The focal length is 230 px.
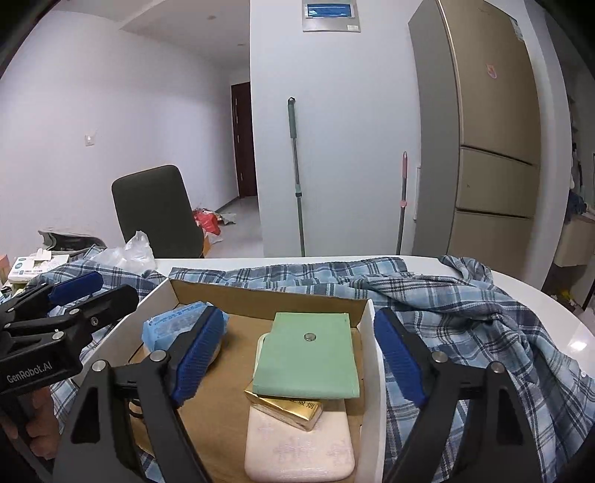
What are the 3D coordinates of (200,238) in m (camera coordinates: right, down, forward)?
(-0.521, -0.052, 1.166)

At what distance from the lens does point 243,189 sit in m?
4.024

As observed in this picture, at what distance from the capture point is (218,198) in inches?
130.59

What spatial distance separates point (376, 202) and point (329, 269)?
1021 mm

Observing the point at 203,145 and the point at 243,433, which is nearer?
the point at 243,433

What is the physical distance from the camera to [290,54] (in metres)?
0.932

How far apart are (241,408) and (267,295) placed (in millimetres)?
117

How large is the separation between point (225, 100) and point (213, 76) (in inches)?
22.07

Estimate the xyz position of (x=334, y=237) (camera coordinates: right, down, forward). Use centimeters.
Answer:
(22.6, -6.6, 135.1)

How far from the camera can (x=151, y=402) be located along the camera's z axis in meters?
0.047

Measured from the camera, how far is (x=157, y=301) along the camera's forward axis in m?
0.228

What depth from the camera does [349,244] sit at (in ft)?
4.444

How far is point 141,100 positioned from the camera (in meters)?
1.455

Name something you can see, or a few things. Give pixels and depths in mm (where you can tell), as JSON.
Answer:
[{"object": "cardboard box", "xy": [268, 297], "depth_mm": 231}, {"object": "green snap pouch", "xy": [307, 357], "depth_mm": 155}, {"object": "white table", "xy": [558, 320]}, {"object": "blue tissue pack", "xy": [175, 323], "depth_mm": 165}, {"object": "gold pack", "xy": [294, 407], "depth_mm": 123}, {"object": "blue plaid shirt", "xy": [465, 320], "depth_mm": 198}]

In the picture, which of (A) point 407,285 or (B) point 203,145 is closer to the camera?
(A) point 407,285

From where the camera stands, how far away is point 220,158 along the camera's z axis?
10.811 feet

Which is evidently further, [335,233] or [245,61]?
[245,61]

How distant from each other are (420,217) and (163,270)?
1.239 metres
